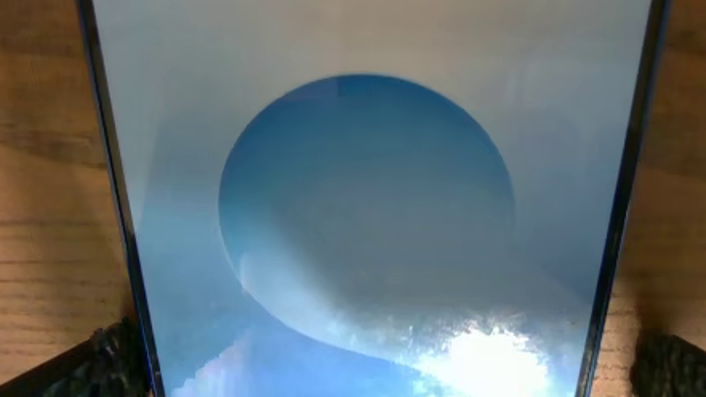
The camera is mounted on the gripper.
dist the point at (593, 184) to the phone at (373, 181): 3.1 cm
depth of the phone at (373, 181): 7.4 cm
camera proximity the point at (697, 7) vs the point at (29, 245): the point at (697, 7)
